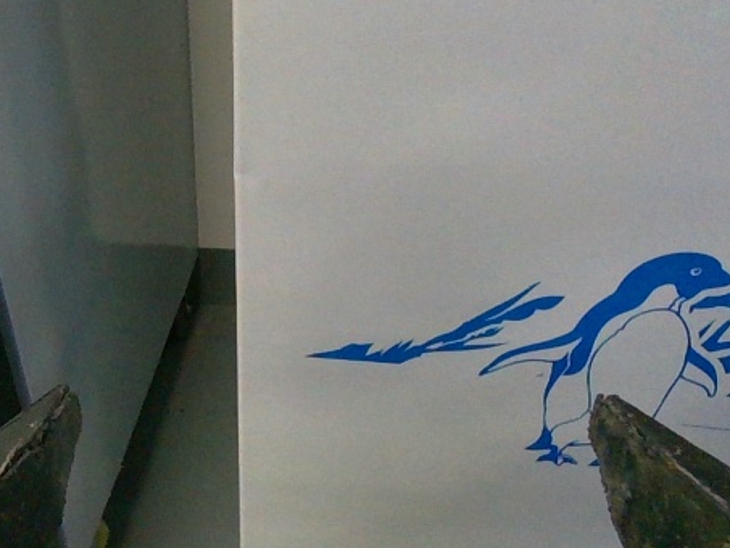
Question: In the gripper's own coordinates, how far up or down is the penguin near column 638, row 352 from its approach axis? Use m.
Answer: Down: 0.107 m

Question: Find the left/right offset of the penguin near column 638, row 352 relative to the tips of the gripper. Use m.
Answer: Right: 0.158 m

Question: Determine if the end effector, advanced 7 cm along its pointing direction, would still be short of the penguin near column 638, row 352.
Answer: Yes

